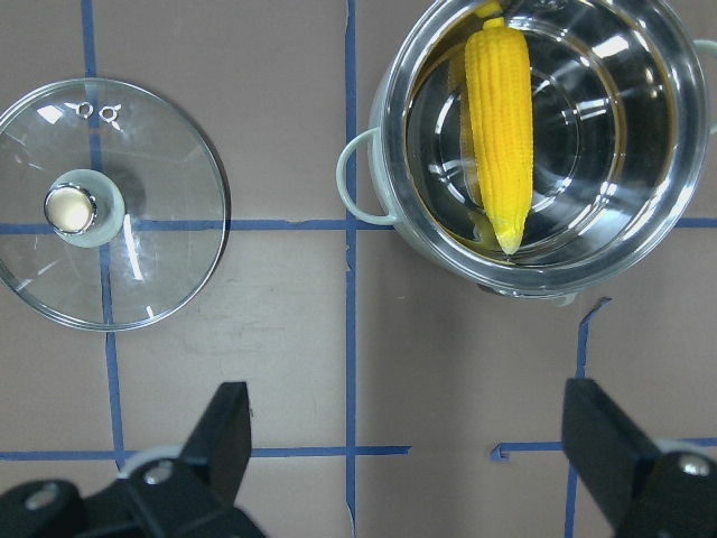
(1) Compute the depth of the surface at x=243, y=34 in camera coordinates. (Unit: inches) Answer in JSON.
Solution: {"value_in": 18.4}
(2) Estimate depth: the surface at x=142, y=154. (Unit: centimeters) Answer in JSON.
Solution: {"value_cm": 47.6}
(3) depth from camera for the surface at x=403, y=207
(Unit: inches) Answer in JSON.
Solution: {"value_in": 14.4}
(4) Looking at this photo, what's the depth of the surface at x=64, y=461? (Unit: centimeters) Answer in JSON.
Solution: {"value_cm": 51.7}
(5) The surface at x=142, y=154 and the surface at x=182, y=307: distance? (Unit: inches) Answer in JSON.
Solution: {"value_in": 5.8}
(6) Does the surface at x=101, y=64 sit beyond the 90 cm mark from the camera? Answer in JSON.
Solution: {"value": false}
